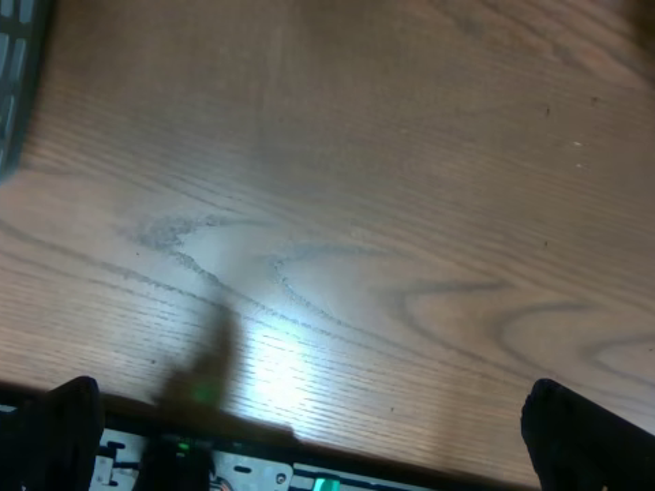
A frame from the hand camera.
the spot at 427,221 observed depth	37.4 centimetres
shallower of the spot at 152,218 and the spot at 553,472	The spot at 553,472
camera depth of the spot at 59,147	32.8 centimetres
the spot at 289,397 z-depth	40.4 centimetres
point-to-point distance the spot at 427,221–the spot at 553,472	29.7 centimetres
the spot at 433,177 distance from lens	36.5 centimetres
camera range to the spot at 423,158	36.0 centimetres
